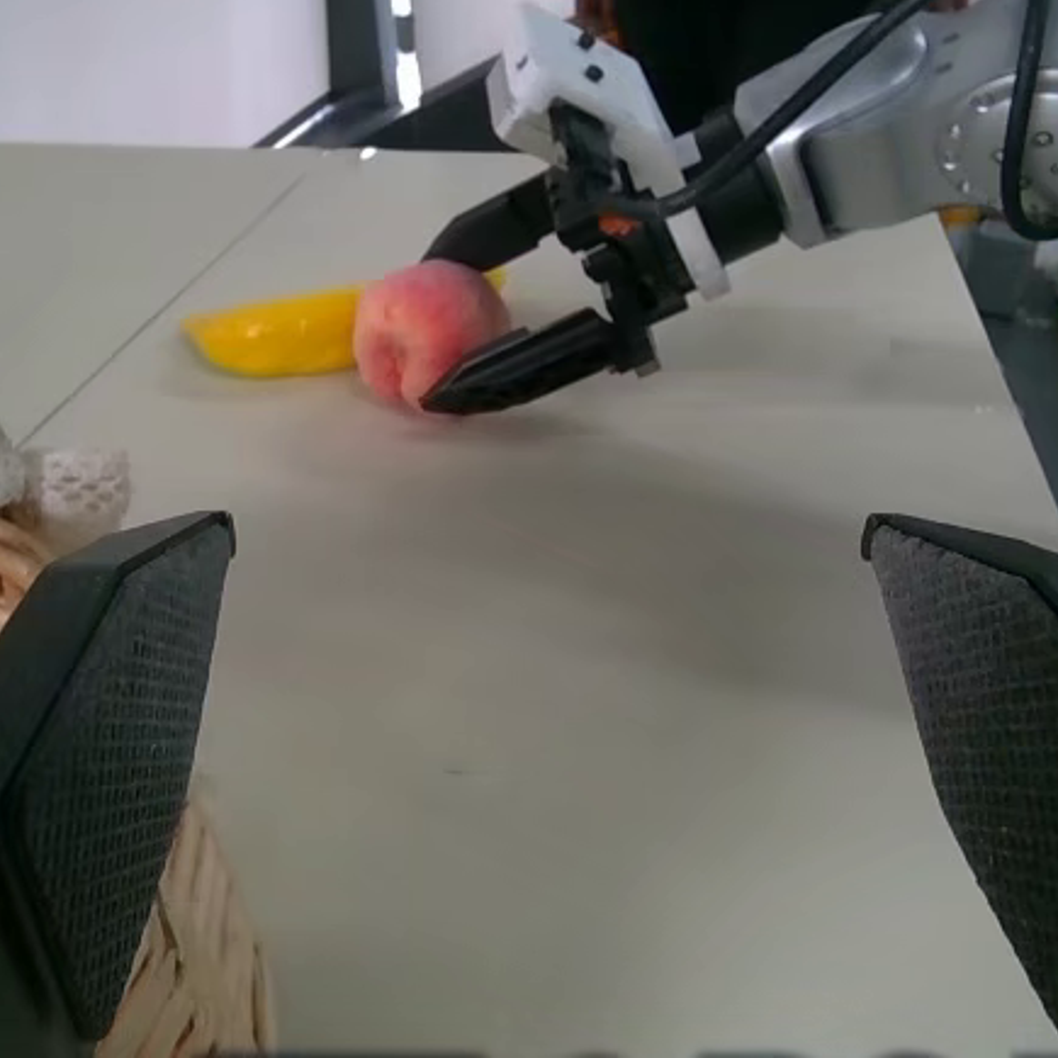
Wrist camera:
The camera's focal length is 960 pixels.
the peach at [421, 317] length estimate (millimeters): 63
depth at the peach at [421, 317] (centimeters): 36.5
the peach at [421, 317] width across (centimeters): 4.4
